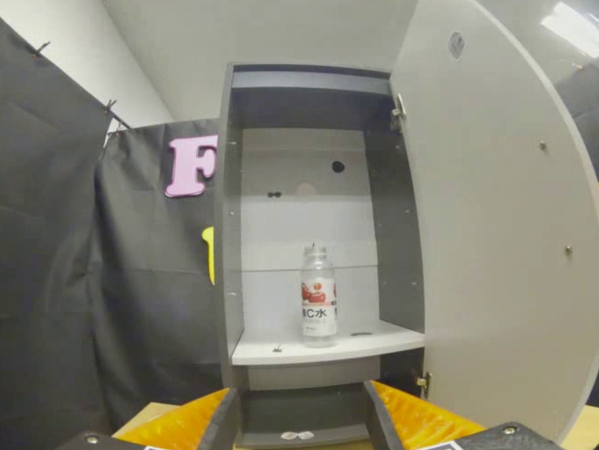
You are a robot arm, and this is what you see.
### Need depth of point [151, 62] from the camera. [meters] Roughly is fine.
2.02 meters

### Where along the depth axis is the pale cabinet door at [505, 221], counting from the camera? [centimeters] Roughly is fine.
30 centimeters

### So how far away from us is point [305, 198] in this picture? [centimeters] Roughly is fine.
80 centimeters

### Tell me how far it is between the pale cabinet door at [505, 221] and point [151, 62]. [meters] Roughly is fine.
2.88 meters

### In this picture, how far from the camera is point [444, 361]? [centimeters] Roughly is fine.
40 centimeters

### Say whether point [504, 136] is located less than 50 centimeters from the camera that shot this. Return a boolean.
True

